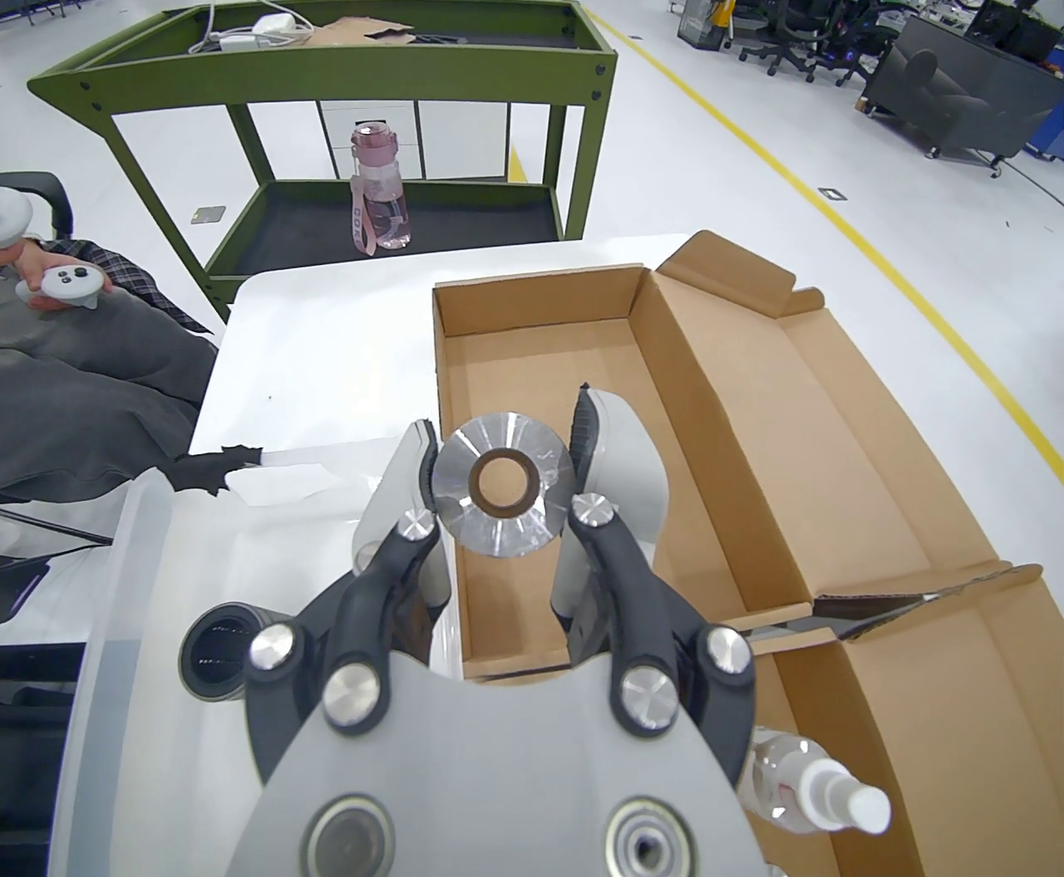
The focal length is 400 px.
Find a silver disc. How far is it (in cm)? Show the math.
Position in the image: (519, 528)
Endpoints: (503, 412), (503, 556)
Span in the image = 556 - 412 = 144 px
Real span ≈ 4.0 cm
Distance from the camera = focal length · real span / span in the image = 400 · 4.0 / 144 = 11.1 cm
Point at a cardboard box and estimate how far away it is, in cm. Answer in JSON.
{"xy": [807, 488], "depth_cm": 28.3}
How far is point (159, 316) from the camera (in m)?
0.559
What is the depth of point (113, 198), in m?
1.670
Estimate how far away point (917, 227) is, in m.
1.722
